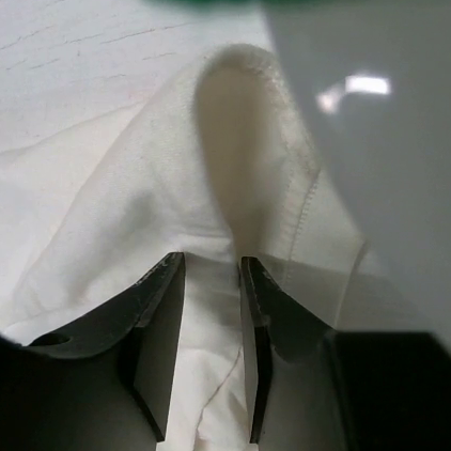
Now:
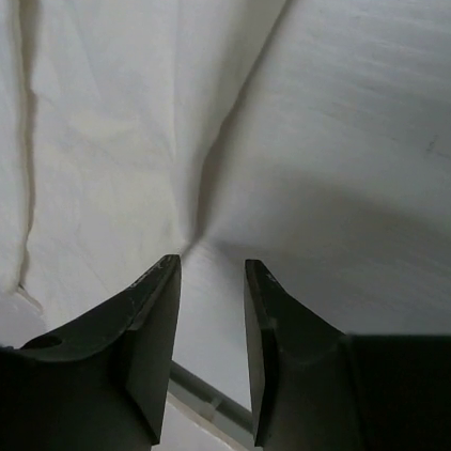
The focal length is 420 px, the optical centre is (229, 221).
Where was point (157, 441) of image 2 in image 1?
on the gripper
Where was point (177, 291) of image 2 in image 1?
on the gripper
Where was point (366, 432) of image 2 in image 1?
on the gripper
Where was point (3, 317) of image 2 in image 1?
out of view
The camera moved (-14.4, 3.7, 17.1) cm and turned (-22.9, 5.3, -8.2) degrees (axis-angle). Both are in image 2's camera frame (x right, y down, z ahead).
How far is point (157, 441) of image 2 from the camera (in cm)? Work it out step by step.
Match in image 1: it moves with the camera, so can't triangulate
Depth ≈ 11.5 cm
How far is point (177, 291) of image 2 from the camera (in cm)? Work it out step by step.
Match in image 1: it moves with the camera, so can't triangulate
Depth ≈ 15.1 cm
